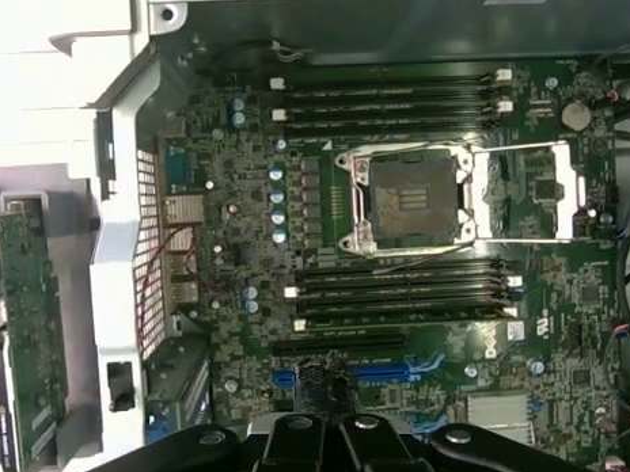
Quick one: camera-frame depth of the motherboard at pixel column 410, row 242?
363 mm.
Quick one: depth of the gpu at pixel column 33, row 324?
313 mm.
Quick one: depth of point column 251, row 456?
103 mm.
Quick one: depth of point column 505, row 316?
362 mm.
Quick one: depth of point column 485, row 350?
373 mm.
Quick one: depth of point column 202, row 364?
337 mm.
